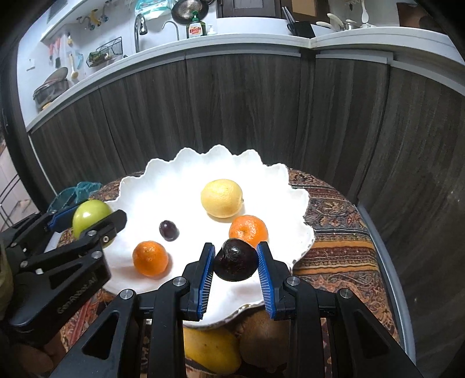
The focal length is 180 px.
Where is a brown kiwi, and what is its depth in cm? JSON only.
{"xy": [261, 337], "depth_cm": 11.3}
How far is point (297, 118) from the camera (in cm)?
61.3
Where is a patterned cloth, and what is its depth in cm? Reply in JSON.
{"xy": [334, 250], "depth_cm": 21.9}
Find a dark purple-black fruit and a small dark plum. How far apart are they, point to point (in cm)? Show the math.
Dark purple-black fruit: pixel (236, 263), depth ≈ 10.1 cm
Small dark plum: pixel (168, 230), depth ≈ 23.3 cm
Offset in the image plane ≈ 9.3 cm
Depth offset = 23.3 − 10.1 = 13.2 cm
Total distance = √(offset in the image plane² + depth offset²) = √(9.3² + 13.2²) = 16.1 cm
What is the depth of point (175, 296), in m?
0.064
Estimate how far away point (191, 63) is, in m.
0.473
